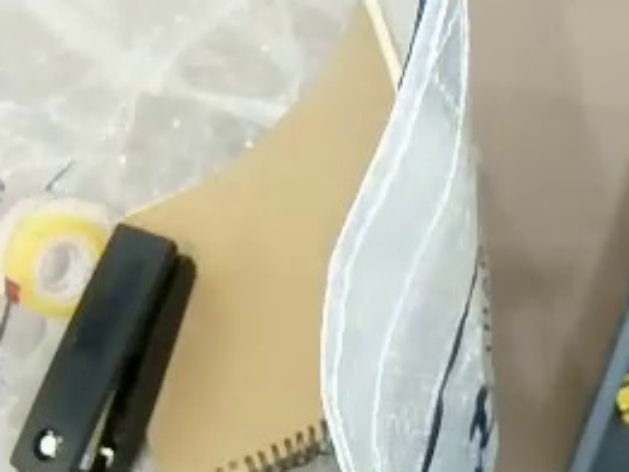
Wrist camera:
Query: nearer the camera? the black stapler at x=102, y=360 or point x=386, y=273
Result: point x=386, y=273
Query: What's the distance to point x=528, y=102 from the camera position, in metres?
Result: 0.419 m
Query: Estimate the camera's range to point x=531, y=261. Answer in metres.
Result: 0.399 m
